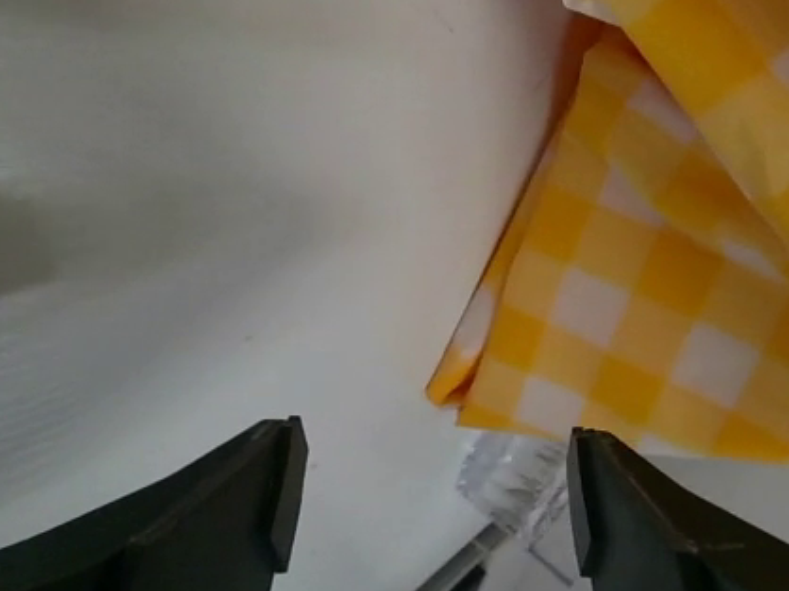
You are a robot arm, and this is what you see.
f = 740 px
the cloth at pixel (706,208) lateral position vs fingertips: Right by 3.5 in
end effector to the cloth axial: 4.6 in
